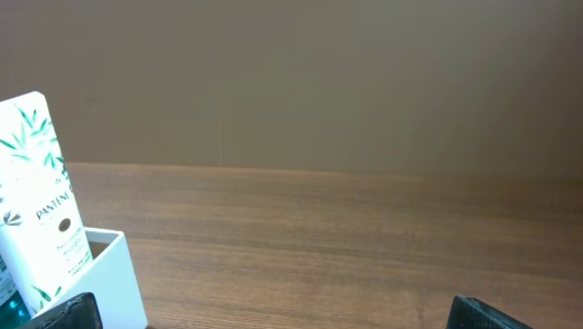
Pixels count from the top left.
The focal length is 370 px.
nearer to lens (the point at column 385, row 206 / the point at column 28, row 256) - The point at column 28, row 256
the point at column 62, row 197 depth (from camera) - 24.4 cm
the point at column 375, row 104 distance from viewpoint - 56.7 cm
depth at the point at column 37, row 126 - 23.5 cm
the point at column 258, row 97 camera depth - 58.7 cm
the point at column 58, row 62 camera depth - 60.9 cm
